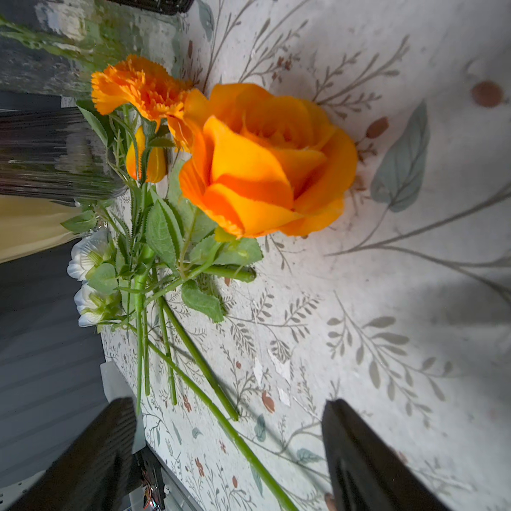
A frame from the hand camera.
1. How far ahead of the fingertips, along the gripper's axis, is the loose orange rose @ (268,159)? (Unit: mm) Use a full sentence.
The forward distance from the fingertips along the approach axis to the loose orange rose @ (268,159) is 34 millimetres.
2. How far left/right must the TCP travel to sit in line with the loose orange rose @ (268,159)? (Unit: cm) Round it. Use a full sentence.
To be in line with the loose orange rose @ (268,159), the fingertips should slide 1 centimetre to the right.
